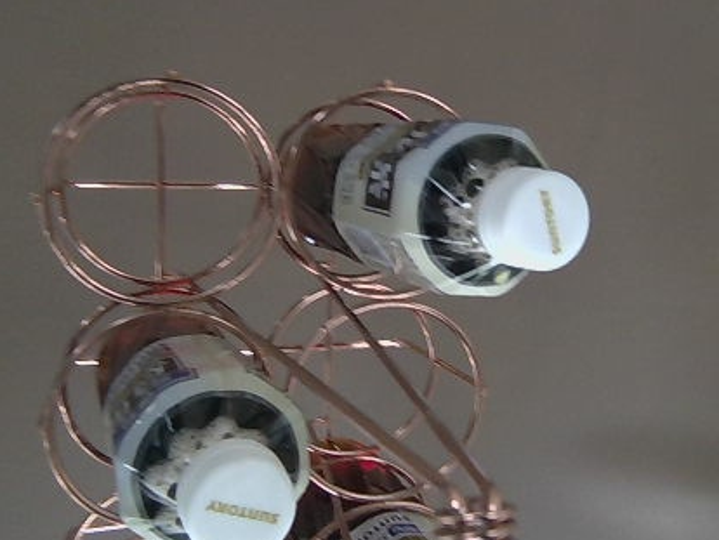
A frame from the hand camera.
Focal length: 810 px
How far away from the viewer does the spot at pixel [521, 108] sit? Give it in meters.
approximately 0.589 m
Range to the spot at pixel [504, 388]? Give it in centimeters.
approximately 60.4 cm
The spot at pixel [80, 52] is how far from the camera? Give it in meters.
approximately 0.594 m
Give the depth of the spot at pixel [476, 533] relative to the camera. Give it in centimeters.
approximately 25.7 cm
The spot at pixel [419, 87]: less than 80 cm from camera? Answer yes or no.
yes
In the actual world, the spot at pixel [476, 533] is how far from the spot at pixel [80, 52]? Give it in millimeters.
approximately 477 mm
